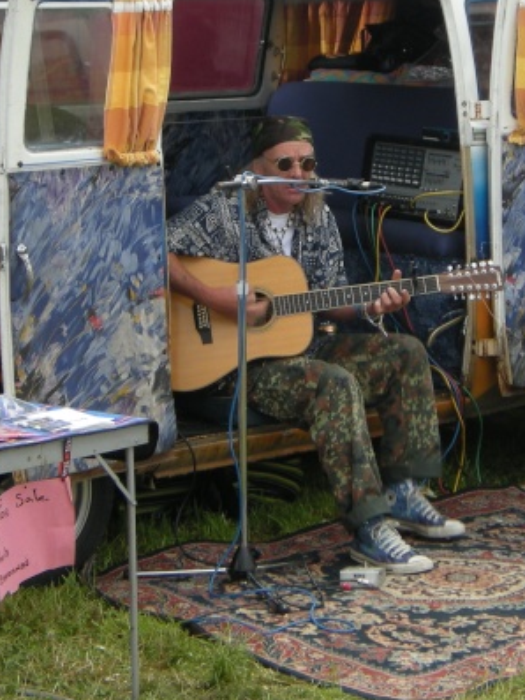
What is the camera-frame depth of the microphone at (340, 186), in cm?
622.5
